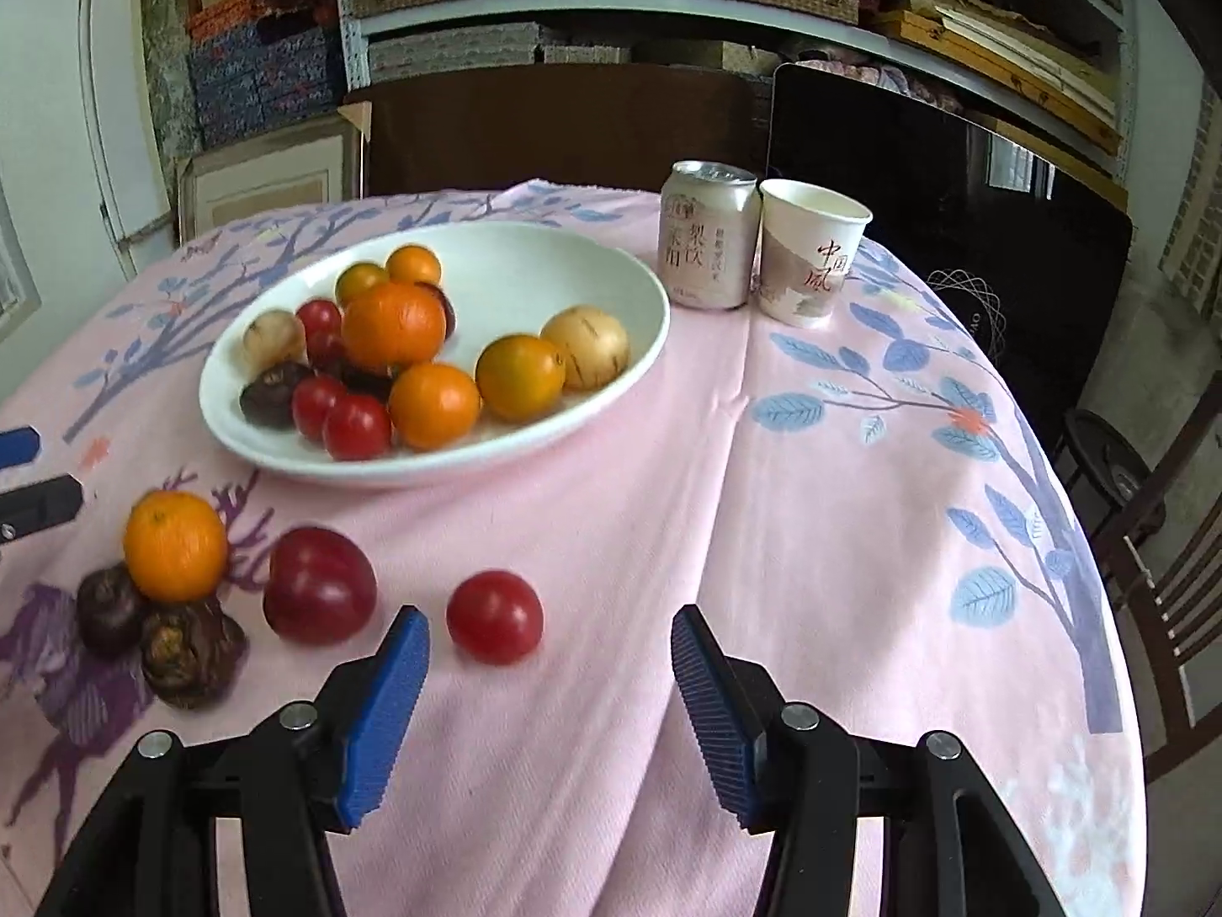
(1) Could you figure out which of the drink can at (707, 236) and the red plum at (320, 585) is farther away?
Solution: The drink can.
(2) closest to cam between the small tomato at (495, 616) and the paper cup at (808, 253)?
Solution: The small tomato.
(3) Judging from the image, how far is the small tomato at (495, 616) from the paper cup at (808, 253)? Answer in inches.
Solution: 10.4 inches.
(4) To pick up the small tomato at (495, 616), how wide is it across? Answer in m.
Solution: 0.030 metres.
